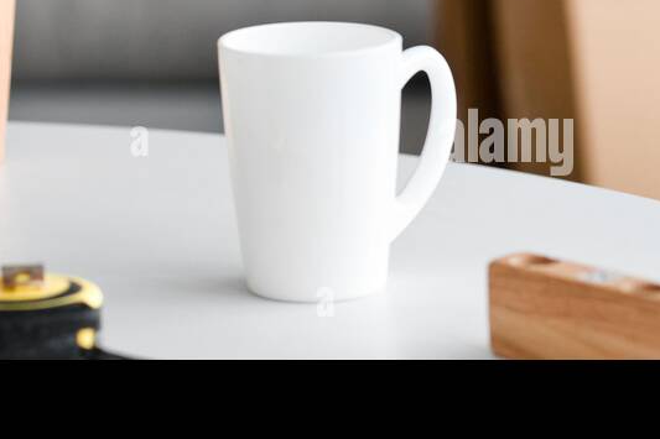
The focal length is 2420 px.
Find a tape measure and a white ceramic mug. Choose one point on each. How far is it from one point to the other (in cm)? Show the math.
Tape measure: pixel (14, 318), depth ≈ 87.2 cm
White ceramic mug: pixel (323, 152), depth ≈ 94.3 cm
Gap across the image ≈ 12.8 cm
Depth gap = 94.3 − 87.2 = 7.1 cm
Distance = √(gap across the image² + depth gap²) = √(12.8² + 7.1²) = 14.6 cm
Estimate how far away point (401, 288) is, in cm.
98.0
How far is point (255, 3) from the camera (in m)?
2.23
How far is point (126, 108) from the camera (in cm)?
220.3
